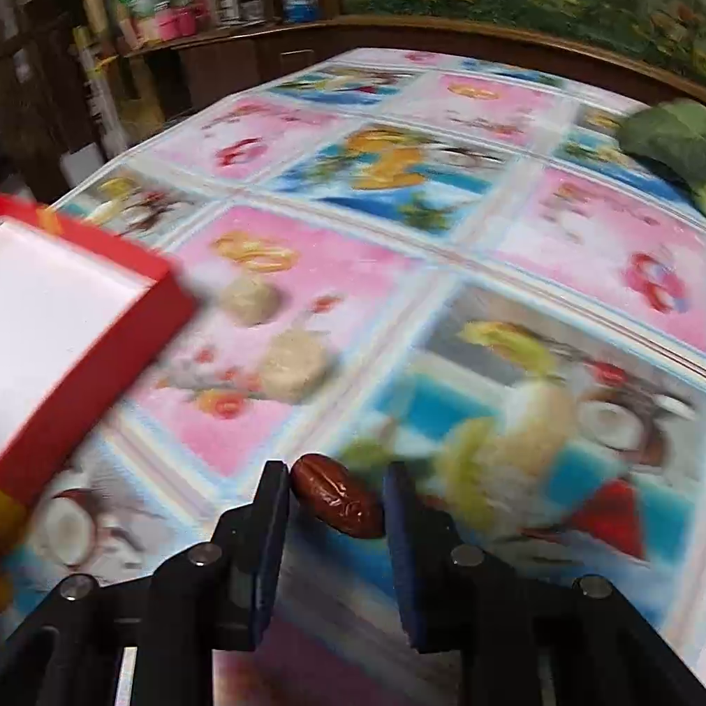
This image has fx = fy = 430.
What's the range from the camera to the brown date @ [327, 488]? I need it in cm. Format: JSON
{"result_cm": 11.1}
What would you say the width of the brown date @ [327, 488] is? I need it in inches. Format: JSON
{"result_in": 0.6}
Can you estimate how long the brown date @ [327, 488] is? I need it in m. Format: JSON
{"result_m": 0.032}
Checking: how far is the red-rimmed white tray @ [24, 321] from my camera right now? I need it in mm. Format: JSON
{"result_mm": 188}
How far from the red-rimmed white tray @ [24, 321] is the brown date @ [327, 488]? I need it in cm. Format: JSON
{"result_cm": 19.1}
